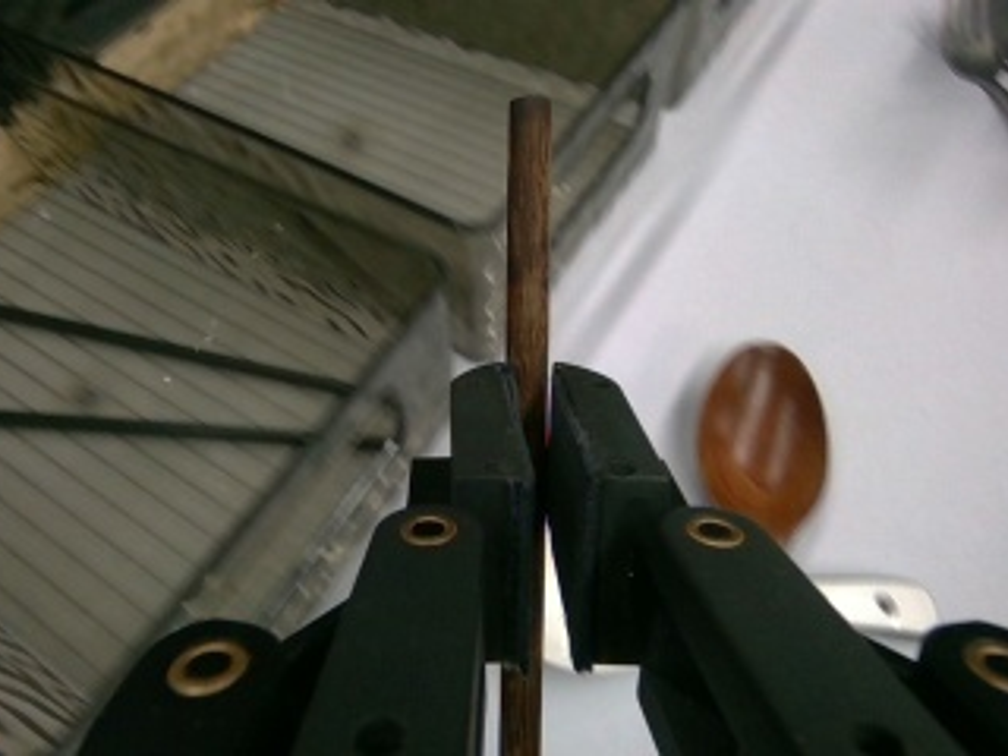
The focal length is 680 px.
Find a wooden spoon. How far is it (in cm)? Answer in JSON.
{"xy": [763, 420], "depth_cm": 22.2}
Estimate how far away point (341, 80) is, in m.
0.36
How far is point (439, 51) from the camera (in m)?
0.36
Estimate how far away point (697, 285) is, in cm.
28.0
